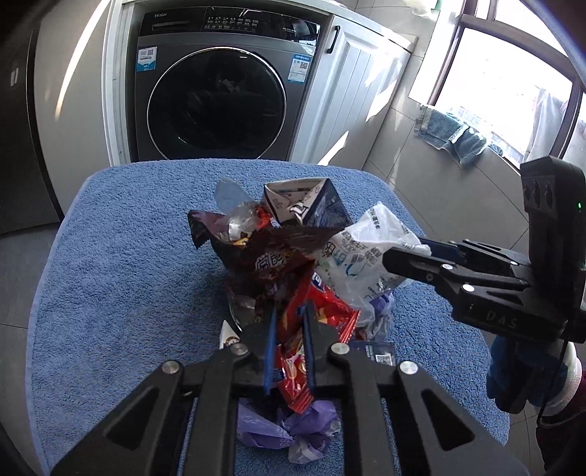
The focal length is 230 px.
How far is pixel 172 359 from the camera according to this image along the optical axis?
0.15 m

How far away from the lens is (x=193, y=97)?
54.7 cm

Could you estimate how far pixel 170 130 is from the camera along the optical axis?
23.86 inches

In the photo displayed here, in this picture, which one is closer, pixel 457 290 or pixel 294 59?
pixel 457 290

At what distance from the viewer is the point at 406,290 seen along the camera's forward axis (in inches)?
10.23

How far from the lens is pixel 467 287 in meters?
0.09

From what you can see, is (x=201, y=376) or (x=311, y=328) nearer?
(x=201, y=376)

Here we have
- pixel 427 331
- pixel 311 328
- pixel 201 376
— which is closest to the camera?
pixel 201 376

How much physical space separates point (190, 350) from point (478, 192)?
2.706 feet

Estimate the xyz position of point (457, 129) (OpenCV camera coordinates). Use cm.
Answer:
(57.2, -40.0, 52.5)

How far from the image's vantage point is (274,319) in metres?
0.10

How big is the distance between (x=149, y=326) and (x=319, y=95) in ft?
2.88

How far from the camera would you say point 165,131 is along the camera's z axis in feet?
1.97

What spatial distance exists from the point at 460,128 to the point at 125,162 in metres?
1.22

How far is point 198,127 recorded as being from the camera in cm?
63.6

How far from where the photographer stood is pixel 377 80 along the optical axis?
0.69 metres

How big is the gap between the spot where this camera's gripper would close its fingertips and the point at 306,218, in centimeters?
5.7

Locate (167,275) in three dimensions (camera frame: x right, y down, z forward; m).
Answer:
(-0.122, 0.028, 0.200)

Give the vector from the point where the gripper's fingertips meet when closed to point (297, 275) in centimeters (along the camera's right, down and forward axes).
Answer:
(0.5, -2.0, -1.2)

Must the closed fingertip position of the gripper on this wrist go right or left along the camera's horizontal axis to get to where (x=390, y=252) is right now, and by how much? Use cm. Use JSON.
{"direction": "right", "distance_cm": 7.0}

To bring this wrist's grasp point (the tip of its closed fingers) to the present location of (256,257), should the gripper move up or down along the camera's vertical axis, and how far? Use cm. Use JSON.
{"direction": "up", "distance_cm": 2.9}

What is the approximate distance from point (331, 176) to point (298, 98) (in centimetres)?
49.2

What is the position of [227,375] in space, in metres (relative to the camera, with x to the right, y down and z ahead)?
(-0.020, 0.042, 0.063)

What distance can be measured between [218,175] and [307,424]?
1.090 feet

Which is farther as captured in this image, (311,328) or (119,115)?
(119,115)

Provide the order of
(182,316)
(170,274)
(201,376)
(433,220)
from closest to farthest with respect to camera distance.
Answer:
(201,376) → (182,316) → (170,274) → (433,220)

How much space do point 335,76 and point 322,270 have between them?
2.722ft
